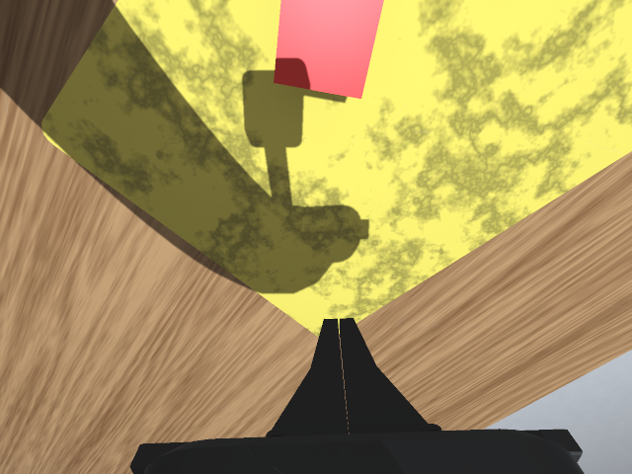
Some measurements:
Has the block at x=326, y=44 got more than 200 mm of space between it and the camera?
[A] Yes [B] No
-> [B] No
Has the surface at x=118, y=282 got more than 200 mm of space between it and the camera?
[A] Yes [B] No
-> [A] Yes
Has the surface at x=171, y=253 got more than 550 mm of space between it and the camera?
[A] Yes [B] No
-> [B] No
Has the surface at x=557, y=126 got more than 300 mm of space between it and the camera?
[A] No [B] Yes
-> [A] No
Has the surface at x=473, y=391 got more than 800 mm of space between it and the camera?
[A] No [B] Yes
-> [A] No
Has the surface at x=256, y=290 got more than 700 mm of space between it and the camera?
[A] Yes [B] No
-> [B] No
